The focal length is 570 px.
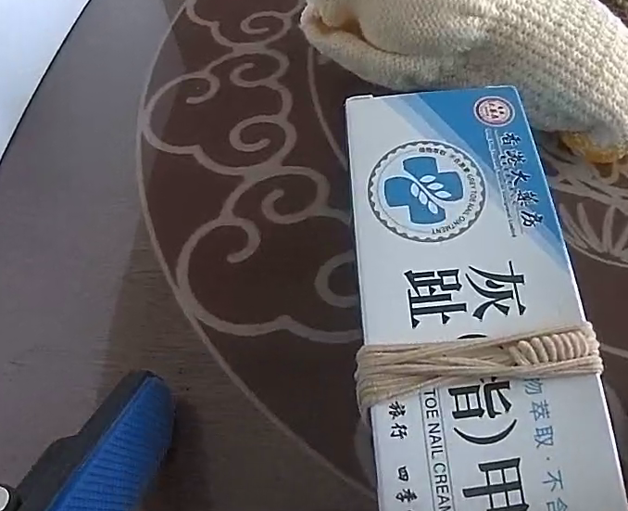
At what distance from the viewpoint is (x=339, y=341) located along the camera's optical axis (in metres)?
0.122

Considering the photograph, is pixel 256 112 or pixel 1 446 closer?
pixel 1 446

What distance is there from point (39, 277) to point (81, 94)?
0.232 ft

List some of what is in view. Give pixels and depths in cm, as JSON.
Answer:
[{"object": "cream knitted glove", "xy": [470, 7], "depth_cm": 11.9}, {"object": "blue-and-white cardboard cream box", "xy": [474, 407], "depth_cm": 8.7}]

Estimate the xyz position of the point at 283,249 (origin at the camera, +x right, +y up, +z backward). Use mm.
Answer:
(-7, 1, -136)

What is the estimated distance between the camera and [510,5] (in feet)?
0.396

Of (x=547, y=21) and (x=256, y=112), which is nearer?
(x=547, y=21)

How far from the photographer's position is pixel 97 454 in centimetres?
8.7

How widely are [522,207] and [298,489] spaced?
7.1 centimetres

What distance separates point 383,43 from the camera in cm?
13.3

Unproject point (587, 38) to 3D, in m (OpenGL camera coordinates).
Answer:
(0.066, 0.053, -0.121)

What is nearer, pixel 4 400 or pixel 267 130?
pixel 4 400

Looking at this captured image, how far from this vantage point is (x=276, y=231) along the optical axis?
0.139 meters

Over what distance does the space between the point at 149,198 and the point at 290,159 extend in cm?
4.0

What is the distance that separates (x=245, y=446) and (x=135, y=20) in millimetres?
161

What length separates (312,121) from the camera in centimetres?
15.6

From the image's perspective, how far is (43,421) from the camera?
0.403 feet

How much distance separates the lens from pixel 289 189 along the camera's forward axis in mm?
145
